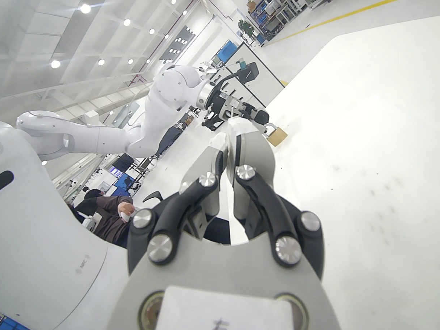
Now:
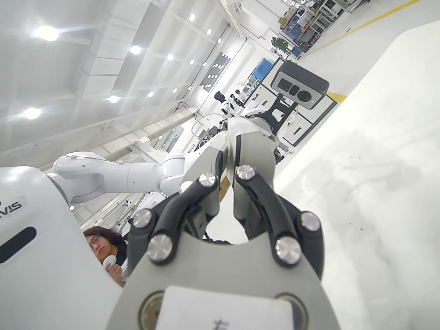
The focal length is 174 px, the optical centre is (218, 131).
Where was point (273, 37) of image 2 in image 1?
[240, 20]
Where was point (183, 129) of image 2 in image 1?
[139, 105]
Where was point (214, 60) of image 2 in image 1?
[177, 33]
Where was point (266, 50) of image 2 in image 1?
[232, 32]
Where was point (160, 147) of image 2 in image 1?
[111, 123]
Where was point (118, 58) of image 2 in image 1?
[63, 16]
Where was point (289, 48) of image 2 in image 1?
[255, 33]
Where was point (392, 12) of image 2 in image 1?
[343, 16]
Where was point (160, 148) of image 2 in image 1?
[111, 124]
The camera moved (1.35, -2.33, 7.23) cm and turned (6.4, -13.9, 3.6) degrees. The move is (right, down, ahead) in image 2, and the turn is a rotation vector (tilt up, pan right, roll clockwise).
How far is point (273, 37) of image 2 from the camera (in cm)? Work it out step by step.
Match in image 1: (240, 20)
Lens distortion: small
Without the rotation = (240, 20) rotated by (-6.4, 13.9, -3.6) degrees = (276, 38)
Parallax in x = 276 − 273 = 3 px, too small to triangulate
Depth ≈ 571.5 cm
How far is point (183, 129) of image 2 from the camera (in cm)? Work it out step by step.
Match in image 1: (139, 105)
Lens distortion: small
Without the rotation = (139, 105) rotated by (-6.4, 13.9, -3.6) degrees = (185, 129)
Parallax in x = 185 − 183 = 2 px, too small to triangulate
Depth ≈ 613.1 cm
